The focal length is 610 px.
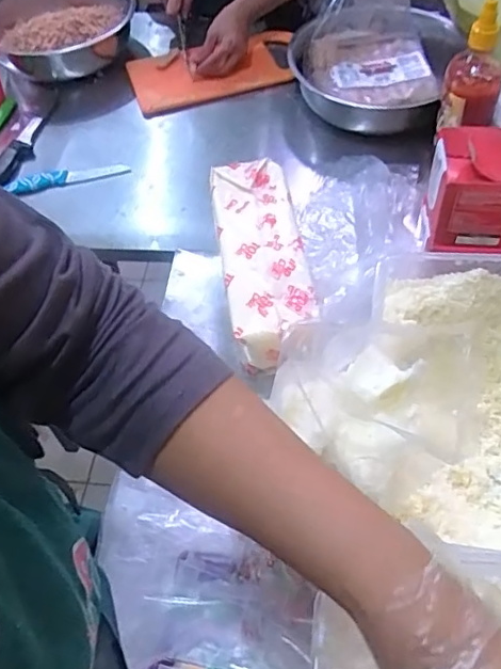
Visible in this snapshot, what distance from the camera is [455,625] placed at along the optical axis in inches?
10.53

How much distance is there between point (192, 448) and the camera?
32.0 cm

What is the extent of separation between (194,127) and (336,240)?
335 millimetres

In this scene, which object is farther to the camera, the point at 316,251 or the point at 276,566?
the point at 316,251

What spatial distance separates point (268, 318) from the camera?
0.616 meters

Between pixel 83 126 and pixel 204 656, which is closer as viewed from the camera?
pixel 204 656

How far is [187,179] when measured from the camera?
883 millimetres

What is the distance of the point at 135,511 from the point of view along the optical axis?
0.576 metres

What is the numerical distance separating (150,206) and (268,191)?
22.6 centimetres

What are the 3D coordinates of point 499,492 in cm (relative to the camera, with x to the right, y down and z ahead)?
(23.2, 14.6, 56.4)

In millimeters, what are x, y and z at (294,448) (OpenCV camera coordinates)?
(24, 60, 325)

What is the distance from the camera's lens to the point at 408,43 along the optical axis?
92.8 centimetres

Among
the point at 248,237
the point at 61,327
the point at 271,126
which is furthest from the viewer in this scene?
the point at 271,126

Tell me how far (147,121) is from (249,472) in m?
0.774

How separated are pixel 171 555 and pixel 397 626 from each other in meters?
0.324

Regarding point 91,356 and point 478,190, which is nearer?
point 91,356

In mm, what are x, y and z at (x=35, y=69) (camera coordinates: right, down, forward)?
(-342, -422, 971)

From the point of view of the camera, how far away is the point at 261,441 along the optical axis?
0.316 meters

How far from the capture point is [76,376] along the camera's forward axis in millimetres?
331

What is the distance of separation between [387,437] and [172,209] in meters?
0.511

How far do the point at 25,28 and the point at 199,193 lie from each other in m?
0.459

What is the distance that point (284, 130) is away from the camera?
93.0cm

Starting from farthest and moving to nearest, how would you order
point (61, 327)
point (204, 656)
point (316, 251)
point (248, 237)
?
point (316, 251) → point (248, 237) → point (204, 656) → point (61, 327)
